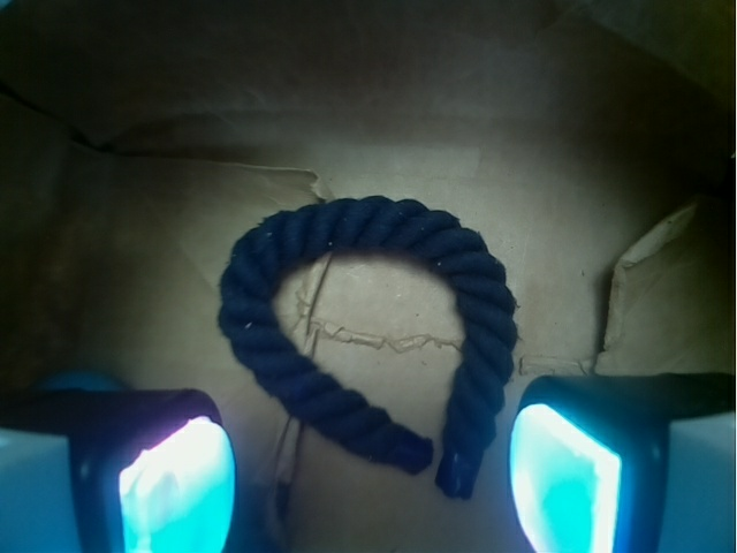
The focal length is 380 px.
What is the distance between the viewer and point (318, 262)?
0.14 m

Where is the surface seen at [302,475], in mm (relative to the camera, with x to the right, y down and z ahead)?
(-17, 68, 131)

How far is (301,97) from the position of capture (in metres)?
0.13

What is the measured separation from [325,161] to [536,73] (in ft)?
0.25

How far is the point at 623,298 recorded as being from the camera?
0.414ft

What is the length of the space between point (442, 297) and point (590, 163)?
7.4cm

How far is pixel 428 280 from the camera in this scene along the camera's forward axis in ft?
0.45

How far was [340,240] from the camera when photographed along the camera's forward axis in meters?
0.12

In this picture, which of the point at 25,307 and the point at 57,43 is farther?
the point at 25,307

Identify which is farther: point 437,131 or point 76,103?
point 437,131

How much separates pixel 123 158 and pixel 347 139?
0.09 m

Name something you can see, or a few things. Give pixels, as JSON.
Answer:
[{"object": "blue rope", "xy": [380, 225]}]

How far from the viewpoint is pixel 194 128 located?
0.14m

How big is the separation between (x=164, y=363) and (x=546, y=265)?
0.472 feet

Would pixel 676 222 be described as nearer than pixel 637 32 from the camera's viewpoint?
No

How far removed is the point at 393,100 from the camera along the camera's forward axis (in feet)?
0.43

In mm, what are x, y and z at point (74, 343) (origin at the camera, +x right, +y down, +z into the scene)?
(-106, 24, 139)

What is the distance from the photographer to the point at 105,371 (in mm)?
139
